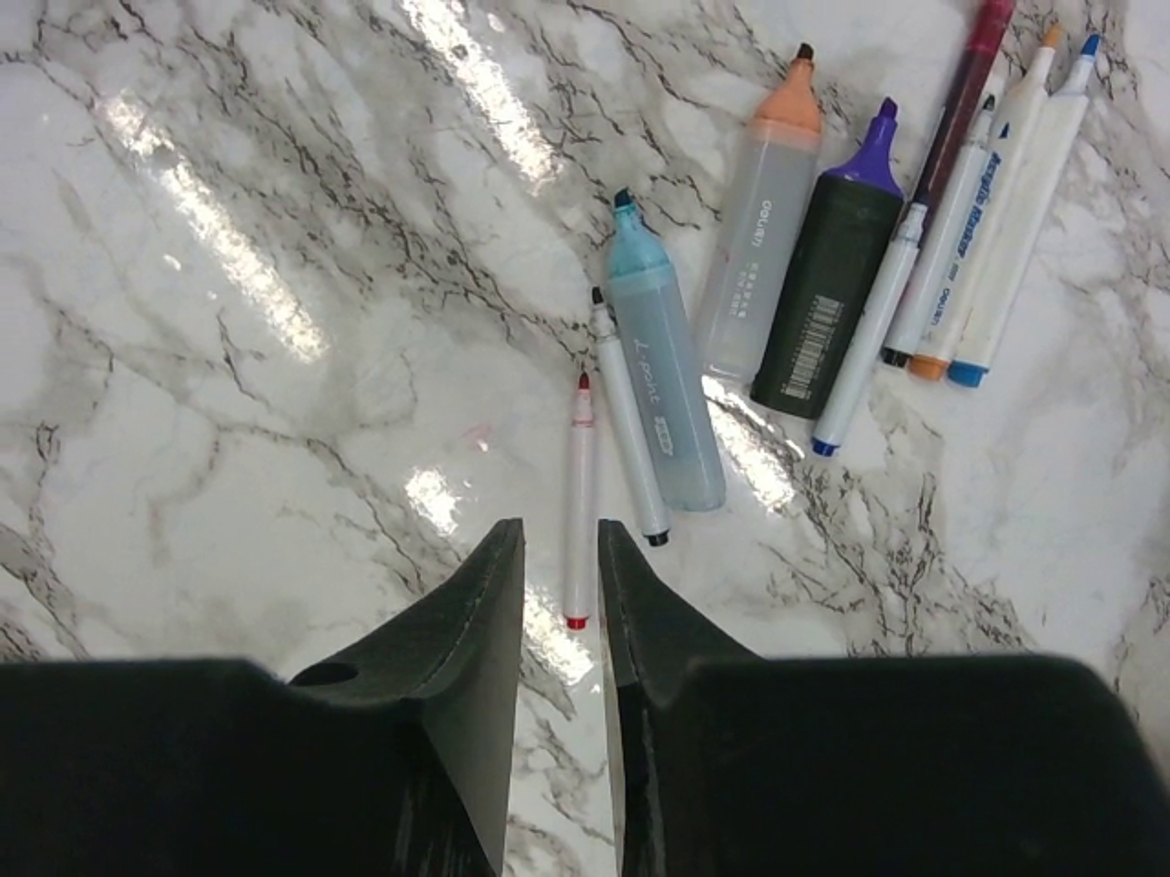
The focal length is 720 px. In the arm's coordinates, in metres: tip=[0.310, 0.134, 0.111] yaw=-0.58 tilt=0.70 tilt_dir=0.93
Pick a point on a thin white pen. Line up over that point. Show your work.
Thin white pen: at (830, 430)
Going straight down, the gripper lands at: (559, 452)
Gap right in the picture ≈ 0.090 m
Gap up in the picture ≈ 0.007 m
Picture right, in the arm's axes = (cos(yaw), sin(yaw)) = (cos(-0.58), sin(-0.58)) = (0.836, -0.548)
Picture up, in the arm's axes = (-sin(yaw), cos(yaw)) = (0.548, 0.836)
Move = gap right × picture right + gap up × picture up = 0.090 × (0.836, -0.548) + 0.007 × (0.548, 0.836) = (0.079, -0.043) m
Target = tip + move = (0.310, 0.134) + (0.079, -0.043) = (0.389, 0.091) m
Length of the move = √(0.079² + (-0.043)²) = 0.090 m
Lined up to begin with (within 0.02 m)? 0.090 ≥ 0.02, so no
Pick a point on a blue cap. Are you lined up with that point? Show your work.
Blue cap: at (969, 375)
Going straight down, the gripper lands at: (559, 452)
Gap right in the picture ≈ 0.134 m
Gap up in the picture ≈ 0.025 m
Picture right, in the arm's axes = (cos(yaw), sin(yaw)) = (cos(-0.58), sin(-0.58)) = (0.836, -0.548)
Picture up, in the arm's axes = (-sin(yaw), cos(yaw)) = (0.548, 0.836)
Move = gap right × picture right + gap up × picture up = 0.134 × (0.836, -0.548) + 0.025 × (0.548, 0.836) = (0.126, -0.053) m
Target = tip + move = (0.310, 0.134) + (0.126, -0.053) = (0.436, 0.081) m
Length of the move = √(0.126² + (-0.053)²) = 0.137 m
Lined up (within 0.02 m)? 0.137 ≥ 0.02, so no
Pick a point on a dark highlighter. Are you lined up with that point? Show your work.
Dark highlighter: at (854, 209)
Going straight down, the gripper lands at: (559, 452)
Gap right in the picture ≈ 0.091 m
Gap up in the picture ≈ 0.076 m
Picture right, in the arm's axes = (cos(yaw), sin(yaw)) = (cos(-0.58), sin(-0.58)) = (0.836, -0.548)
Picture up, in the arm's axes = (-sin(yaw), cos(yaw)) = (0.548, 0.836)
Move = gap right × picture right + gap up × picture up = 0.091 × (0.836, -0.548) + 0.076 × (0.548, 0.836) = (0.118, 0.014) m
Target = tip + move = (0.310, 0.134) + (0.118, 0.014) = (0.428, 0.148) m
Length of the move = √(0.118² + 0.014²) = 0.119 m
Lined up (within 0.02 m)? 0.119 ≥ 0.02, so no
